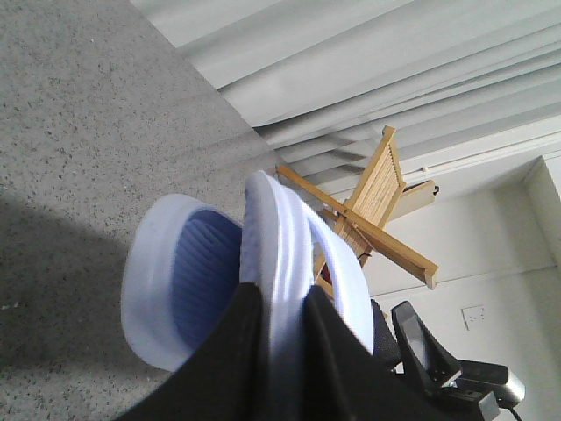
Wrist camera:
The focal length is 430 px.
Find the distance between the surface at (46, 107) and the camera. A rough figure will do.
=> 33 cm.
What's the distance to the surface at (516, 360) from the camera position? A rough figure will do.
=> 152 cm.
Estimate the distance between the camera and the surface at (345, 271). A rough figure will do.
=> 16 cm.
